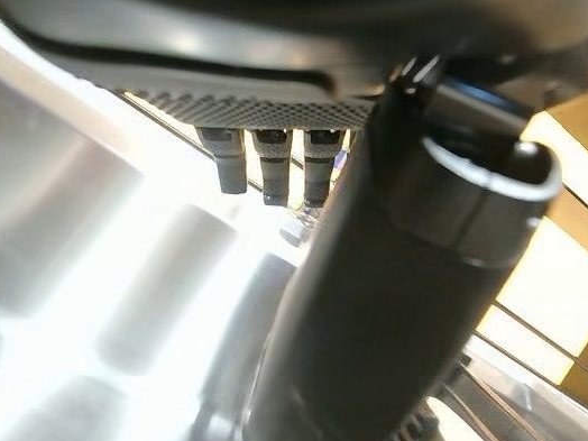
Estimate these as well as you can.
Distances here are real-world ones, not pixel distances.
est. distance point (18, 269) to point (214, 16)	14.1 in
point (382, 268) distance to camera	2.1 in
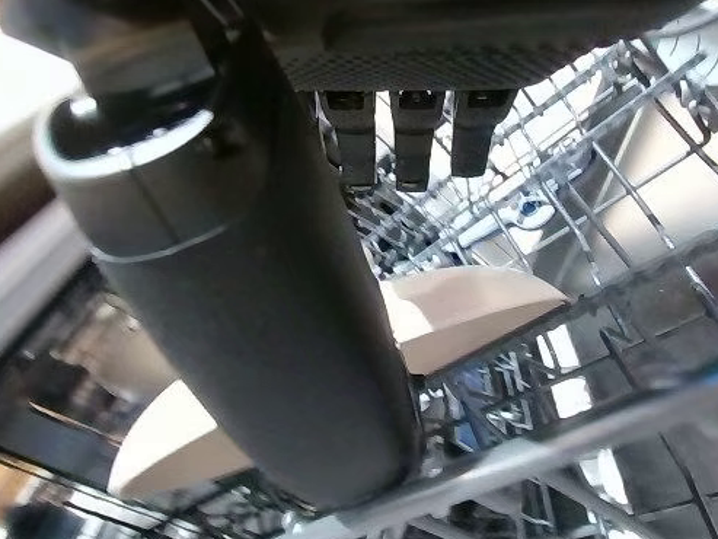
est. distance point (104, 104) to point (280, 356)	1.7 in
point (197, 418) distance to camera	6.1 in
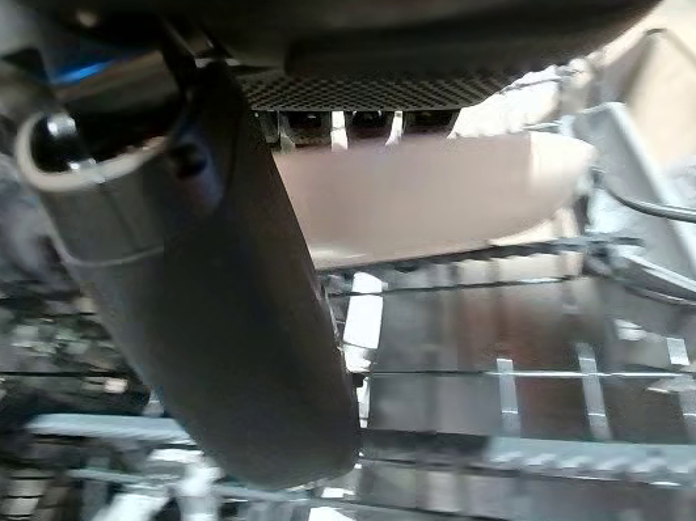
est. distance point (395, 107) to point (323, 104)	0.7 in
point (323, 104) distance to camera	3.4 in
